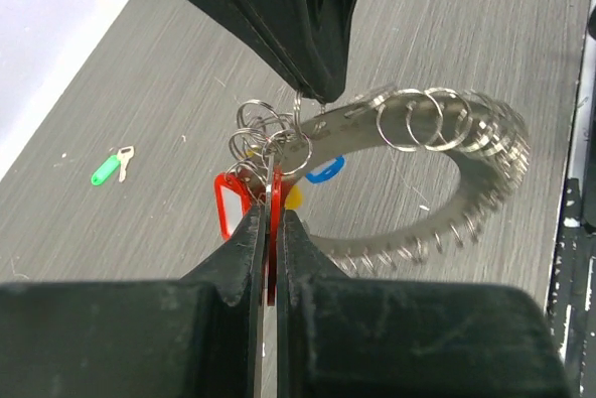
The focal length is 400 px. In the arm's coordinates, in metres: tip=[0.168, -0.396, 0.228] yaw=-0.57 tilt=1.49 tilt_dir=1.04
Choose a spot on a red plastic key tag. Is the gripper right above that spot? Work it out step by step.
Red plastic key tag: pixel (232, 199)
Spot straight below the gripper: (369, 332)
Offset right in the image ≈ -0.022 m
Offset up in the image ≈ 0.018 m
Image right, in the arm's axes = (cos(yaw), sin(yaw)) = (cos(-0.57), sin(-0.57)) = (0.842, -0.540)
Image up, in the arm's axes = (-sin(yaw), cos(yaw)) = (0.540, 0.842)
Move = offset right × image right + offset up × image up = -0.022 × (0.842, -0.540) + 0.018 × (0.540, 0.842) = (-0.009, 0.027) m
Goal = tip + move = (0.168, -0.396) + (-0.009, 0.027) = (0.159, -0.369) m
Length of the move = √((-0.009)² + 0.027²) = 0.028 m
Lined up (within 0.02 m)? 0.028 ≥ 0.02, so no
